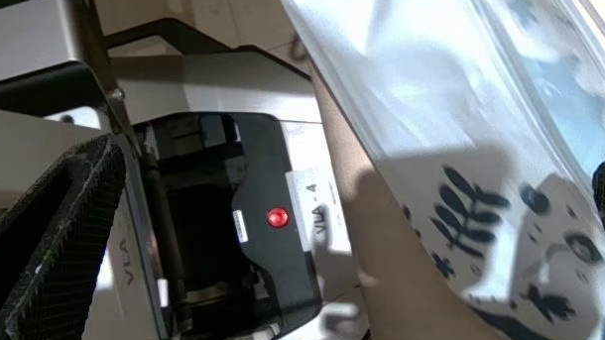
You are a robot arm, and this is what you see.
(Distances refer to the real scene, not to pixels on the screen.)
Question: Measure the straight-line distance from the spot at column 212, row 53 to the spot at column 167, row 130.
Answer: Roughly 120 mm.

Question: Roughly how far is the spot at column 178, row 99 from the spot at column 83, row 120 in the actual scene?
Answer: Around 390 mm.

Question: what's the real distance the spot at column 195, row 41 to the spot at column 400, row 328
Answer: 662 mm or so.

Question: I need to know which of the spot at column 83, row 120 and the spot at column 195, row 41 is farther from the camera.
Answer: That's the spot at column 195, row 41.

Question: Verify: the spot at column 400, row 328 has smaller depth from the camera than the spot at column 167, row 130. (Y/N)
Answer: Y

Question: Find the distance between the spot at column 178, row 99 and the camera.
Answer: It's roughly 844 mm from the lens.

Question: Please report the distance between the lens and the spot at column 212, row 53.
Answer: Maybe 854 mm.

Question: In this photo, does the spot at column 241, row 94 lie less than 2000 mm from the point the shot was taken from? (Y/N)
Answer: Y

